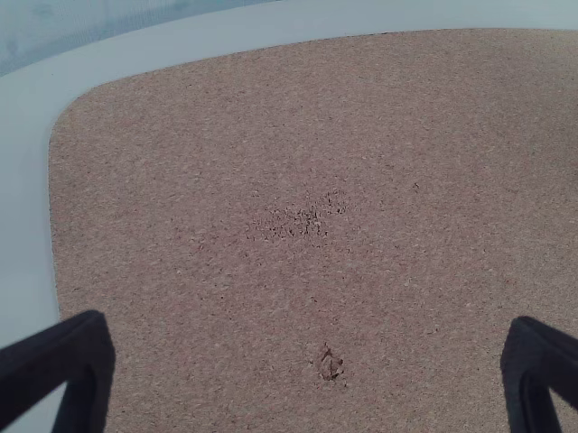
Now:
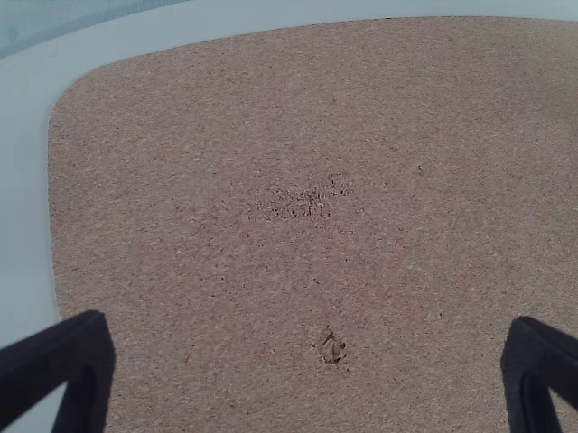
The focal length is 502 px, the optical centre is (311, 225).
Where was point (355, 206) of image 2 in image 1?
[351, 224]
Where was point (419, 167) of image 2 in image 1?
[415, 184]
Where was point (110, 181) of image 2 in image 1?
[110, 202]
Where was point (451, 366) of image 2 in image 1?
[447, 381]
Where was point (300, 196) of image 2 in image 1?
[297, 215]
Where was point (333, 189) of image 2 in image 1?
[330, 208]
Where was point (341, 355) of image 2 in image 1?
[339, 371]
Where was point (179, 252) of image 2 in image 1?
[179, 271]
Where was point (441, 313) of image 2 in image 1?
[437, 329]
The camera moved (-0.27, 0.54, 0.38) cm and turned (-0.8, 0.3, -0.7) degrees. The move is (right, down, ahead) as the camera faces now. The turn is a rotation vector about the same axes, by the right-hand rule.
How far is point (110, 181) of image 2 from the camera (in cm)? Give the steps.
Same point in image 1: (110, 202)
Lens distortion: too large to triangulate
Depth by eye ≈ 23.2 cm
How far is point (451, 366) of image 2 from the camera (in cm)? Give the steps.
Same point in image 1: (447, 381)
Lens distortion: too large to triangulate
Depth by eye ≈ 20.9 cm
